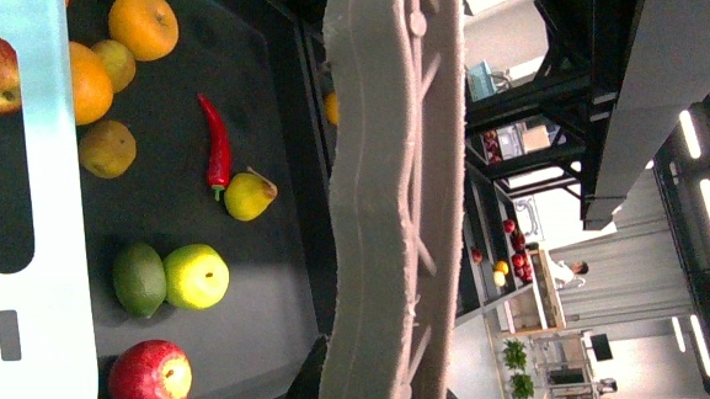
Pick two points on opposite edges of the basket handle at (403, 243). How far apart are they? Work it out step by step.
Actual span ≈ 1.8 cm
Opposite edges: (335, 242), (462, 244)
Span in pixels = sqrt((462 - 335)^2 + (244 - 242)^2) = 127 px
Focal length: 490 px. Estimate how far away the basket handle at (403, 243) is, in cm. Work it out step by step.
Distance = focal length * actual span / span in pixels = 490 * 1.8 / 127 = 6.9 cm
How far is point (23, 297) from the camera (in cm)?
22.0
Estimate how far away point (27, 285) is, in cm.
22.0
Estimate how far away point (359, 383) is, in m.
0.063
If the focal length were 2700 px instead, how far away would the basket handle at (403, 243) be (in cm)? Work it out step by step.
Distance = focal length * actual span / span in pixels = 2700 * 1.8 / 127 = 38.3 cm
